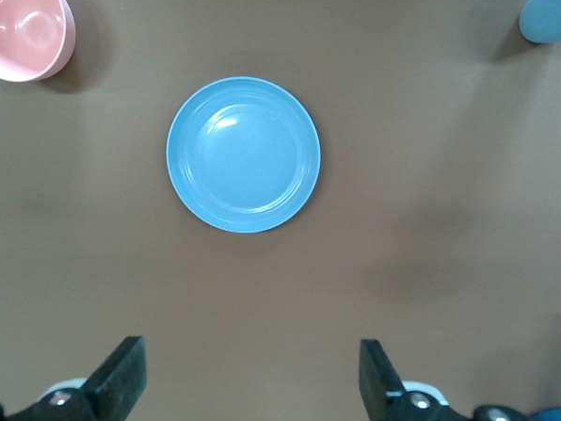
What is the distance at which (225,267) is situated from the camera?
0.524 meters

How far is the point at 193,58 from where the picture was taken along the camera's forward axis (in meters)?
0.473

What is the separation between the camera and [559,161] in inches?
18.43

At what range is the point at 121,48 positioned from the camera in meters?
0.476

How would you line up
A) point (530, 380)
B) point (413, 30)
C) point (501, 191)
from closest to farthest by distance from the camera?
1. point (413, 30)
2. point (501, 191)
3. point (530, 380)

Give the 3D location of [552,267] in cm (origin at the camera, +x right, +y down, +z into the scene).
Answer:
(37.2, 7.8, 49.4)

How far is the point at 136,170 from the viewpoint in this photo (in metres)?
0.506

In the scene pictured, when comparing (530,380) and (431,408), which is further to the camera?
(530,380)

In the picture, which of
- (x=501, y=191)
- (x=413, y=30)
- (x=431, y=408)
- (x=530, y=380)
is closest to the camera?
(x=431, y=408)

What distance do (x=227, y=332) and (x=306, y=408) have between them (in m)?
0.173

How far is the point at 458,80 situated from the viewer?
458 millimetres

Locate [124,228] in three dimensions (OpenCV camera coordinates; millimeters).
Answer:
(-225, 26, 523)

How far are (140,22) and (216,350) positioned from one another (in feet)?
1.545

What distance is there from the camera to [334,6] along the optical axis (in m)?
0.451

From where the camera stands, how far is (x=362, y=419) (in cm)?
55.7

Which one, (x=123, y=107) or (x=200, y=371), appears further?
(x=200, y=371)

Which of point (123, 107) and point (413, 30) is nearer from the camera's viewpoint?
point (413, 30)

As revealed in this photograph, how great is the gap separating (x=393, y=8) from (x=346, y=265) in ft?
1.099

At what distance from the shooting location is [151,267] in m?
0.532

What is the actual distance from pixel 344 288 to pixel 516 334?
255 mm

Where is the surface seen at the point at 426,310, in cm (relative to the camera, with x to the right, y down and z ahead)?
(20.9, 14.3, 51.7)

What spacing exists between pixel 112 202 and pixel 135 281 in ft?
0.393

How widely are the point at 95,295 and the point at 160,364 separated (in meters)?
0.145
